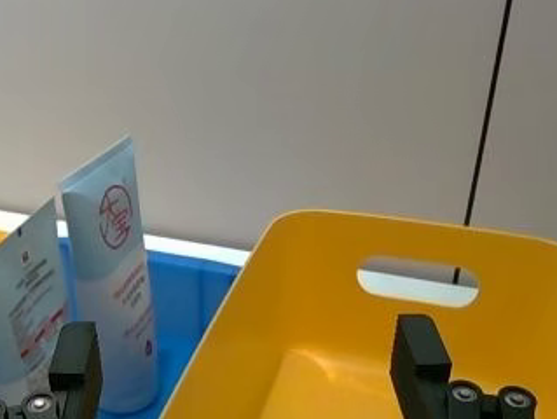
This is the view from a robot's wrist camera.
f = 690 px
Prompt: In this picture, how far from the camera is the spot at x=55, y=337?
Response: Approximately 13.0 inches.

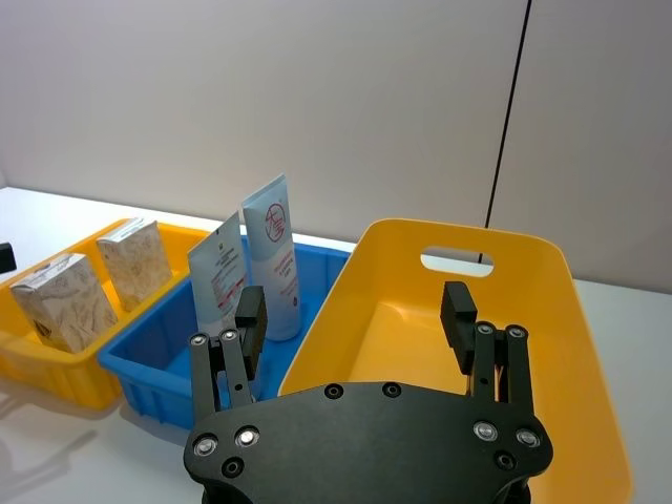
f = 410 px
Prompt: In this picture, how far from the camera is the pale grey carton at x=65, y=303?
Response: Approximately 14.8 inches.

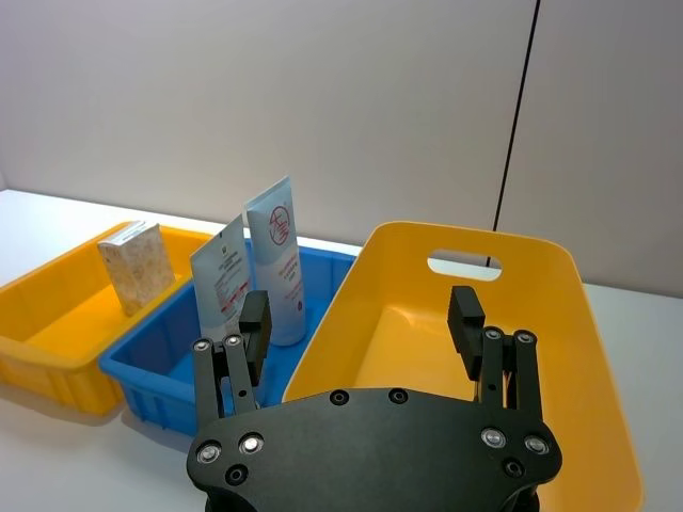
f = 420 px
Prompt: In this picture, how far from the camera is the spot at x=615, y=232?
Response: Approximately 20.8 inches.

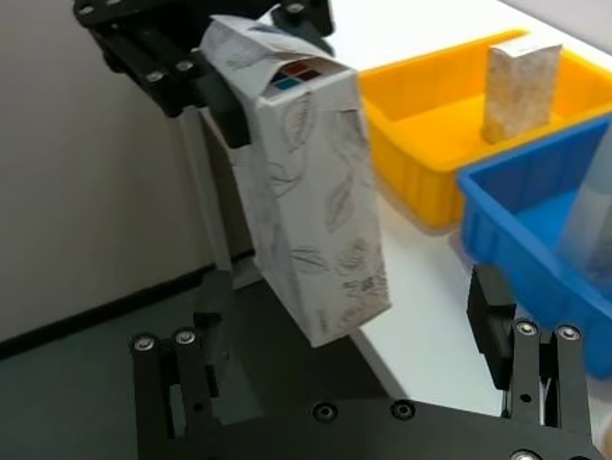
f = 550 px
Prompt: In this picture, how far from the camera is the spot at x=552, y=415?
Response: Approximately 5.4 inches.

